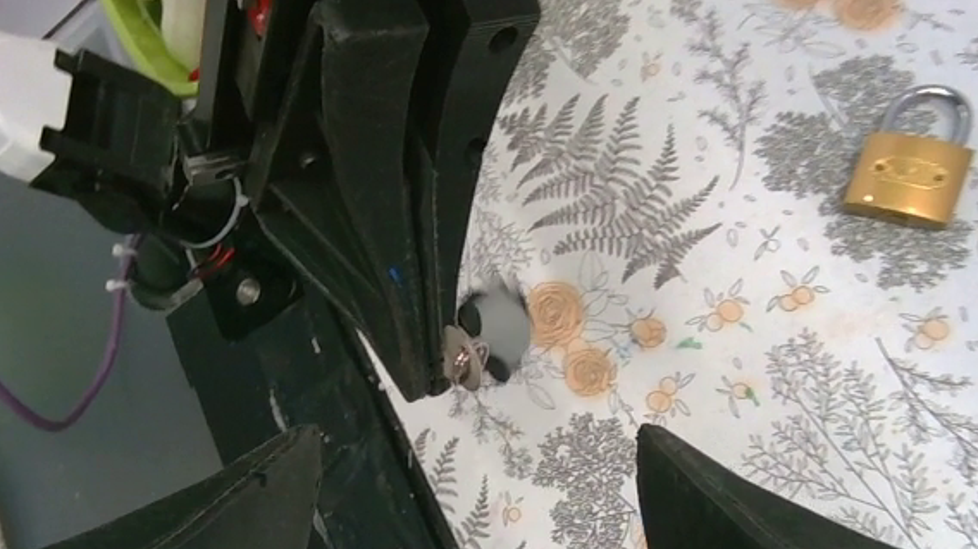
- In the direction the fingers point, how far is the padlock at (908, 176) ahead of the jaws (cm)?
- 19.3 centimeters.
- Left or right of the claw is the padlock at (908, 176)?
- Right.
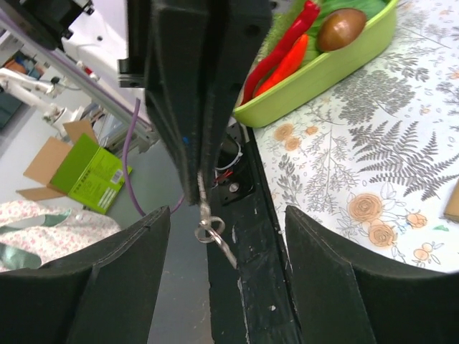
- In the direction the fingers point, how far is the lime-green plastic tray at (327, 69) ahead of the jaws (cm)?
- 35.0 centimeters.
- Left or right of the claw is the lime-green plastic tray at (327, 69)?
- Right.
